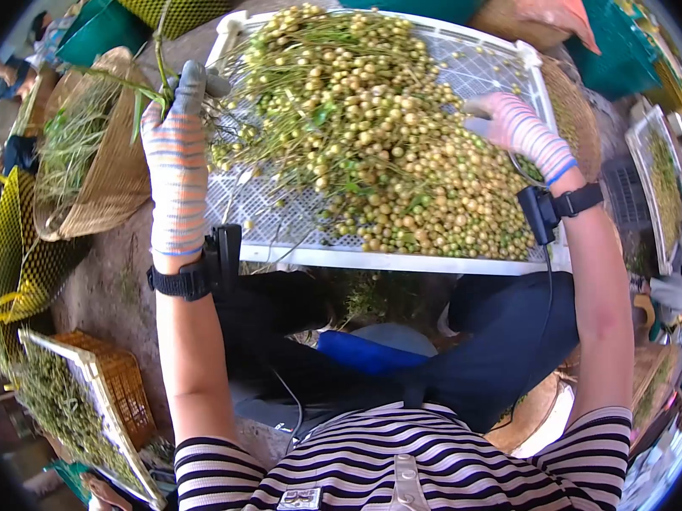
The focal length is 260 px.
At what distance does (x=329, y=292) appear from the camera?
671 millimetres

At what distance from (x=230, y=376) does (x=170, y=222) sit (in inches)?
9.19

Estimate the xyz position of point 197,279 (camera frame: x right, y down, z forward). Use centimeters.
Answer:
(-12.3, 2.1, 20.0)

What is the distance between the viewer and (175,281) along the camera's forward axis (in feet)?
0.62

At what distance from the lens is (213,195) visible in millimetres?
456

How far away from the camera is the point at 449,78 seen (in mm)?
447

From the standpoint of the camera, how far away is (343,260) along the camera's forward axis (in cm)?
41.5

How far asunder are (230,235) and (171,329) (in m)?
0.11

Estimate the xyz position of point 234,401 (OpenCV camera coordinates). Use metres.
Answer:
(-0.159, 0.219, 0.325)

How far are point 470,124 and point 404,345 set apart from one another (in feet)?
1.52

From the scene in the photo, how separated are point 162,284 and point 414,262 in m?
0.34

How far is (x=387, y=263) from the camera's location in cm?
40.3

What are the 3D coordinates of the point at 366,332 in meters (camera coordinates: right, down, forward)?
(0.057, 0.176, 0.579)

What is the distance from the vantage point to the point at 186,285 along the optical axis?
0.635 feet

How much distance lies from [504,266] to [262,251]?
426 millimetres

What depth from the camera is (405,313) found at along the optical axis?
2.409 feet

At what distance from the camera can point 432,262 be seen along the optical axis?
0.40 meters
